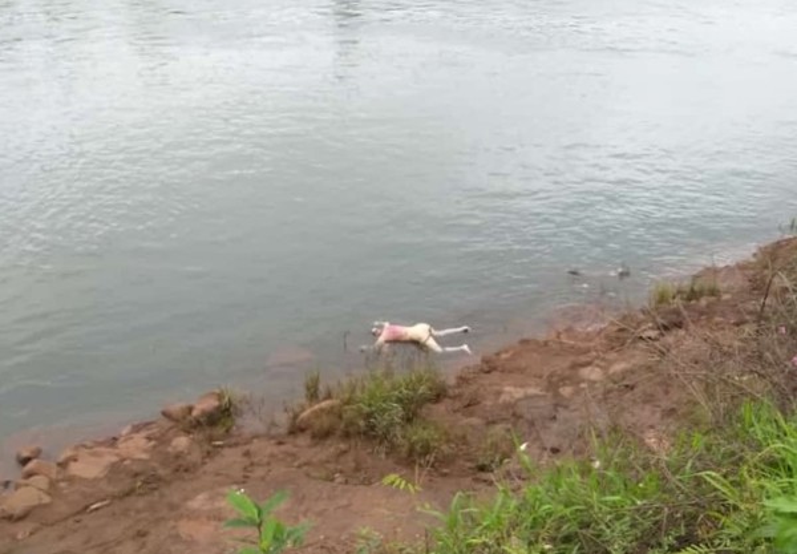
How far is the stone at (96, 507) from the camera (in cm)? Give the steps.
Edges: (85, 511), (110, 501)
Physical size ≈ 16.0 cm
Size in the image = √((110 − 85)² + (511 − 501)²) = 27 px
Focal length ≈ 920 px
Depth = focal length × physical size / size in the image = 920 × 16.0 / 27 = 545.2 cm
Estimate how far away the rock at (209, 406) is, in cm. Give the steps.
Edges: (190, 408), (228, 408)
Physical size ≈ 27.1 cm
Size in the image = 228 − 190 = 38 px
Depth = focal length × physical size / size in the image = 920 × 27.1 / 38 = 656.1 cm
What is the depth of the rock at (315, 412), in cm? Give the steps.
Edges: (295, 427), (341, 404)
Physical size ≈ 34.0 cm
Size in the image = √((341 − 295)² + (427 − 404)²) = 51 px
Depth = focal length × physical size / size in the image = 920 × 34.0 / 51 = 613.3 cm
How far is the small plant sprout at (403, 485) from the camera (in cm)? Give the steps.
Edges: (382, 478), (420, 490)
Physical size ≈ 21.3 cm
Size in the image = √((420 − 382)² + (490 − 478)²) = 40 px
Depth = focal length × physical size / size in the image = 920 × 21.3 / 40 = 489.9 cm
